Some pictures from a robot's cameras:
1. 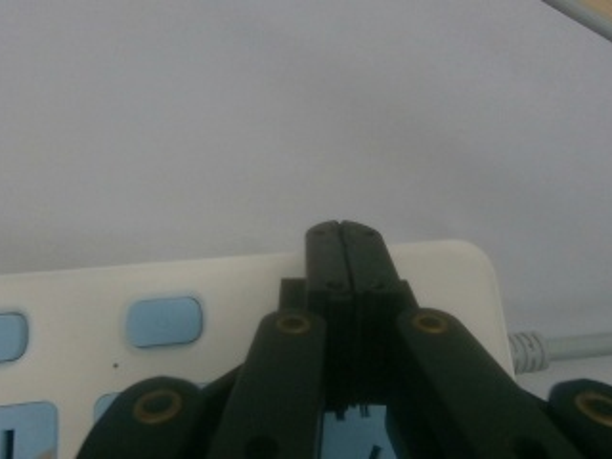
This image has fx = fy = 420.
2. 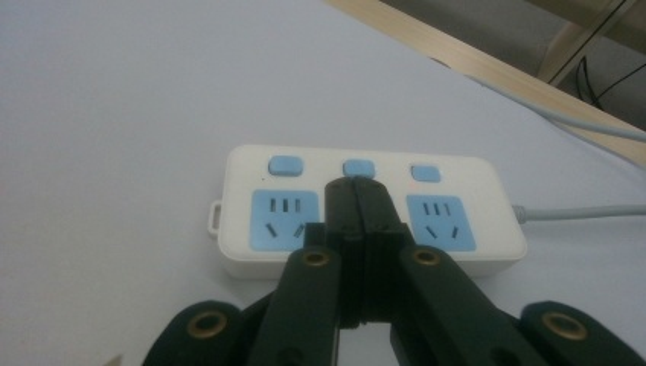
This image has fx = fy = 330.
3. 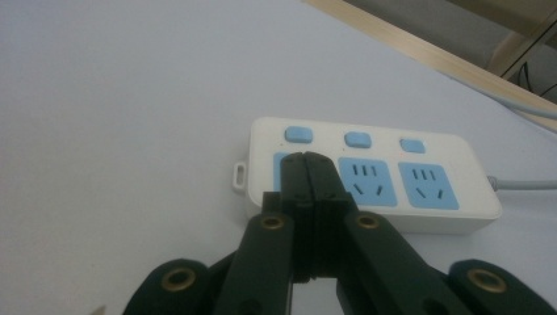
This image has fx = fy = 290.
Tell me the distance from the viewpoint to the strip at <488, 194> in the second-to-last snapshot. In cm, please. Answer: 19.8
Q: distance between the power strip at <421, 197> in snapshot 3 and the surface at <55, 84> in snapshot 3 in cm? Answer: 28.0
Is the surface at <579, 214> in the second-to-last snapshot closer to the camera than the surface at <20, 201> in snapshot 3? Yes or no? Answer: No.
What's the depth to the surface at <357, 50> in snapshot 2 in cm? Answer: 30.8
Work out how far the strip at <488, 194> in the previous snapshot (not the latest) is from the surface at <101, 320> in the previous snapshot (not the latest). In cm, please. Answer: 21.6
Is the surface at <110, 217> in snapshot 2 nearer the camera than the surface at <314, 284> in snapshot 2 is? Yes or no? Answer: No.
